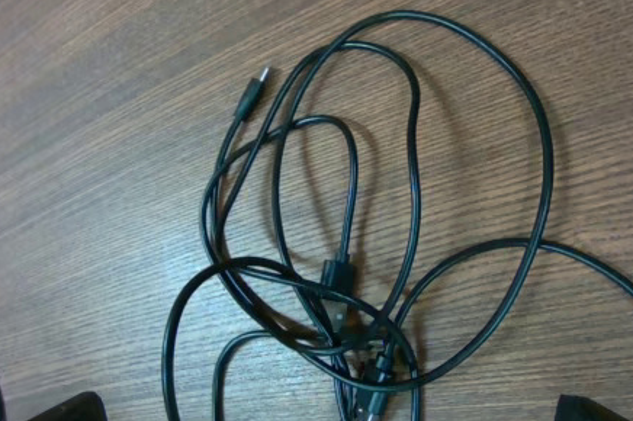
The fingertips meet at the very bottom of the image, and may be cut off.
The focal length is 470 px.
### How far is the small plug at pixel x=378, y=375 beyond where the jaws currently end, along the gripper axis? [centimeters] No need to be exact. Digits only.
7

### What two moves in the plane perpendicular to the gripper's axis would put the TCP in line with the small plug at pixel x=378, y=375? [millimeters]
right: 16 / down: 49

